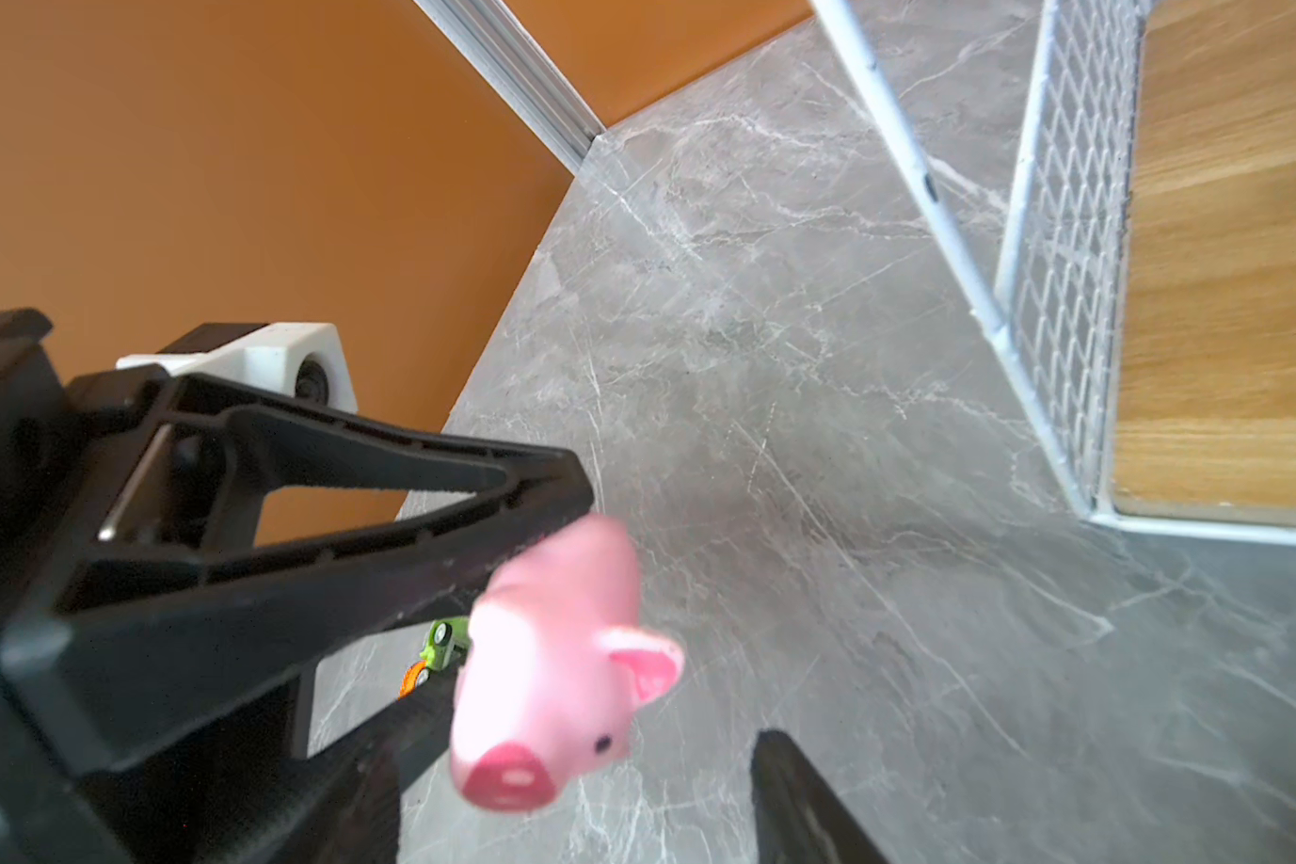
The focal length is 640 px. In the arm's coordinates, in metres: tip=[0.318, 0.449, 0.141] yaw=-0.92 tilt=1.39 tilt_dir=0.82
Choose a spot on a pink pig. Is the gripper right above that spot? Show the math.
Pink pig: at (561, 671)
Spot straight below the gripper: (566, 761)
Error right in the image ≈ 0.006 m
Error up in the image ≈ 0.009 m
Image right, in the arm's axes = (cos(yaw), sin(yaw)) = (cos(-0.92), sin(-0.92)) = (0.606, -0.796)
Image up, in the arm's axes = (-sin(yaw), cos(yaw)) = (0.796, 0.606)
Move = error right * image right + error up * image up = 0.006 * (0.606, -0.796) + 0.009 * (0.796, 0.606) = (0.011, 0.001) m
Target = tip + move = (0.318, 0.449) + (0.011, 0.001) = (0.329, 0.450) m
Length of the move = sqrt(0.011^2 + 0.001^2) = 0.011 m
Lined up (within 0.02 m)? 0.011 < 0.02, so yes
